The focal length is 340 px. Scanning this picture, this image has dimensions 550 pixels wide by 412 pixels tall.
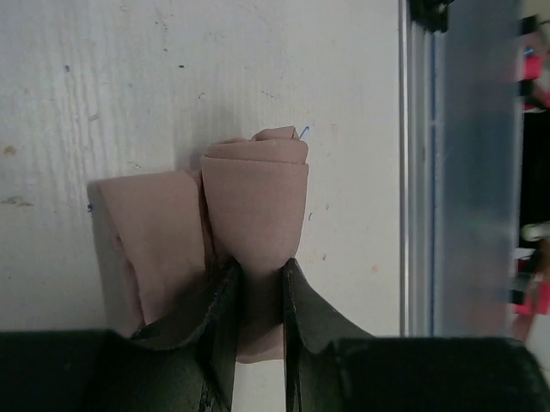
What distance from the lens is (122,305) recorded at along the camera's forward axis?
0.396 feet

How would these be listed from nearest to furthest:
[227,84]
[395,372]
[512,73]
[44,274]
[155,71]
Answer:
[395,372]
[44,274]
[155,71]
[227,84]
[512,73]

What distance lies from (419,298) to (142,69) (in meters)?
0.315

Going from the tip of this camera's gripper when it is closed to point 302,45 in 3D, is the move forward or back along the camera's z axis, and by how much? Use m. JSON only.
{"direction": "forward", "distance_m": 0.040}

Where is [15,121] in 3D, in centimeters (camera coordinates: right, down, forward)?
(-7.6, -2.5, 9.5)

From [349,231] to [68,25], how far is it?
0.188 meters

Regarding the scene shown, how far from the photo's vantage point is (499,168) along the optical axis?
1.900 feet

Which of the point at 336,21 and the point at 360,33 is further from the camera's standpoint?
the point at 360,33

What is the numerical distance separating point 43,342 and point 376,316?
27.0 cm

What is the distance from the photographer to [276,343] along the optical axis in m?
0.144

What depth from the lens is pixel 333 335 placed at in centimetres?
7.1

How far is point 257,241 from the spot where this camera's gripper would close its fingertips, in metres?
0.019

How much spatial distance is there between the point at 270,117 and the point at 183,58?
52 millimetres

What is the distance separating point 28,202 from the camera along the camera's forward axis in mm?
99

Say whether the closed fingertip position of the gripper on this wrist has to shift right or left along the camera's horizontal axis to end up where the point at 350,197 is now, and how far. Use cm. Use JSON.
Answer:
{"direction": "right", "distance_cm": 5.6}

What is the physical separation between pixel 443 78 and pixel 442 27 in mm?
49

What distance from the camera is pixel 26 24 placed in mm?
96

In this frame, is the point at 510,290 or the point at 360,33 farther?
the point at 510,290

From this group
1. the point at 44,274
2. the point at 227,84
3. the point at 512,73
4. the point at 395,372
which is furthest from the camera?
the point at 512,73

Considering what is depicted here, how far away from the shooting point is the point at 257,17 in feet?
0.530

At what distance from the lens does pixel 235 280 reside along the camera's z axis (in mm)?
127

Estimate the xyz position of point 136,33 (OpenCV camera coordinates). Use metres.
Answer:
(-0.052, -0.063, 0.119)

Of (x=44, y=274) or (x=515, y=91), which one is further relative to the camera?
(x=515, y=91)

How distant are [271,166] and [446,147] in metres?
0.301

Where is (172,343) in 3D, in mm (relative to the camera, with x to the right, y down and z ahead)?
(-21, 26, 64)

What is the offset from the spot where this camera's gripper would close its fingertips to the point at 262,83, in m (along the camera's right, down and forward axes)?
(-0.001, -0.087, 0.019)

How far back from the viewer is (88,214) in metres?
0.111
